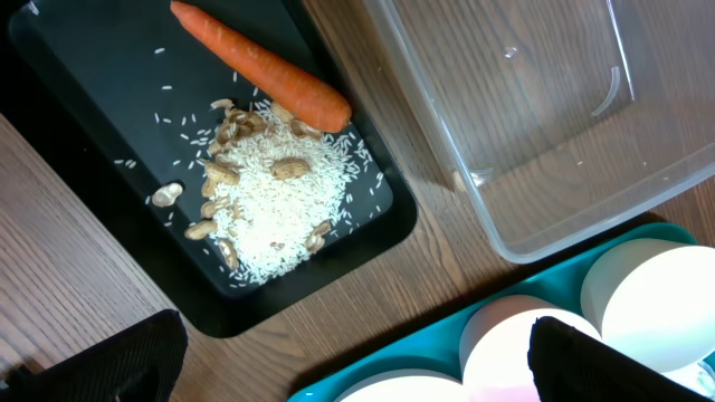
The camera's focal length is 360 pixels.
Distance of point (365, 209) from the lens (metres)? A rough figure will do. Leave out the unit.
0.29

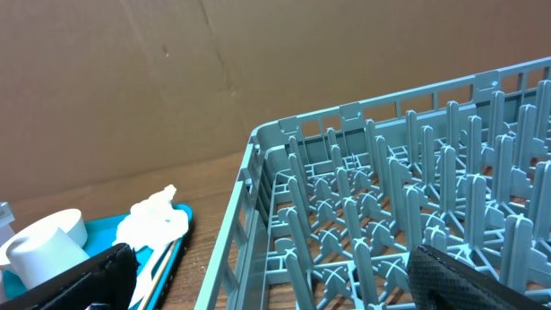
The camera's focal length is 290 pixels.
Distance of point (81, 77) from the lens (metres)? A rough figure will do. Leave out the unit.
0.59

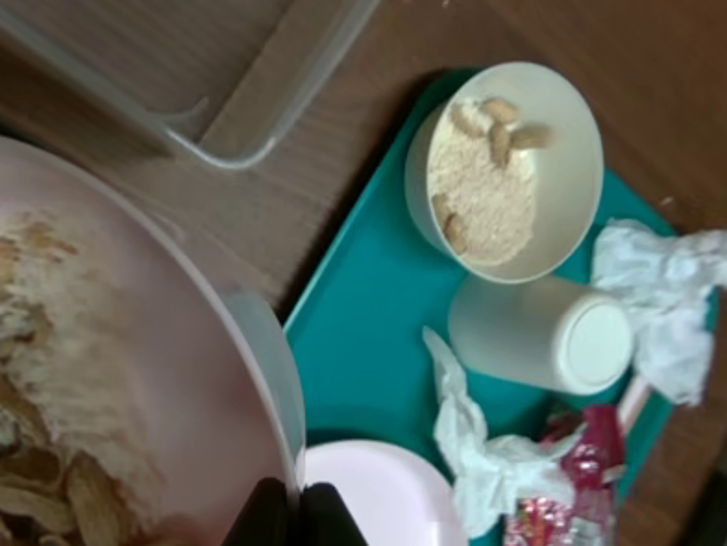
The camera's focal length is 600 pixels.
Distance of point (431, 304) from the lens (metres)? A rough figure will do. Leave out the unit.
0.38

